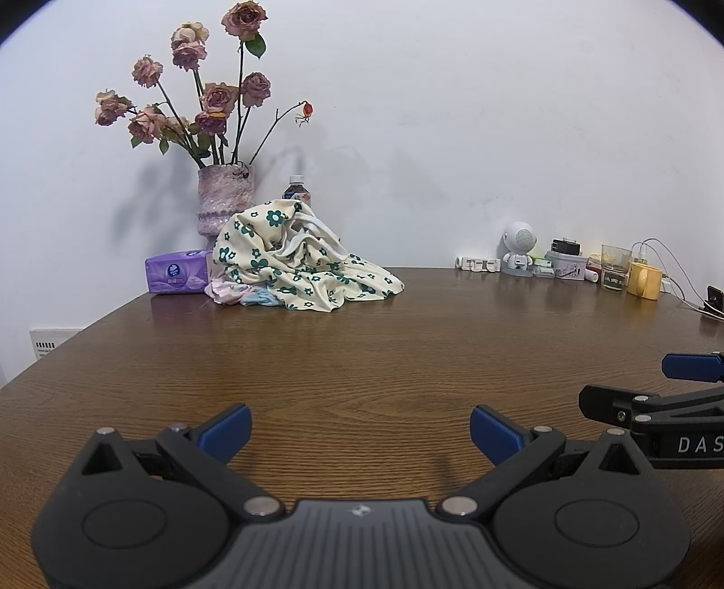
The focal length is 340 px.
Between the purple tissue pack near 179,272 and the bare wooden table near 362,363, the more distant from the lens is the purple tissue pack.
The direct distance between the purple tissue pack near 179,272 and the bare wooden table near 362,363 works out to 16 inches.
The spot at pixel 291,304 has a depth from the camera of 18 inches.
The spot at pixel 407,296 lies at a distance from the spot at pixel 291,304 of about 7 inches.
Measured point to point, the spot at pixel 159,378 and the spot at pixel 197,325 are 6 inches apart.
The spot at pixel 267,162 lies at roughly 28 inches from the camera.
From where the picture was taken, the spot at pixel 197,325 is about 16 inches away.
